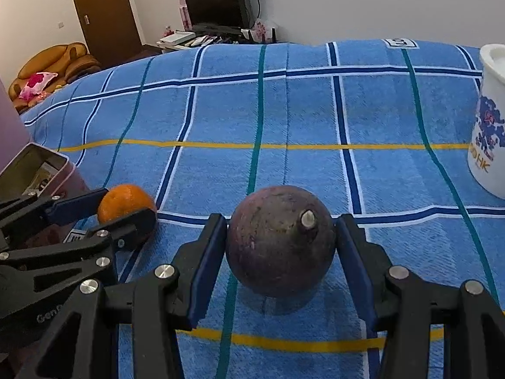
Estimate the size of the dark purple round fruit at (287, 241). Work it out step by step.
True span ≈ 4.4 cm
Edges: (226, 241), (335, 241)
Span in the image = 335 − 226 = 109 px
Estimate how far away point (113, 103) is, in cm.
29.4
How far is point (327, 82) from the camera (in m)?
0.25
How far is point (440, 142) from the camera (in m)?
0.21
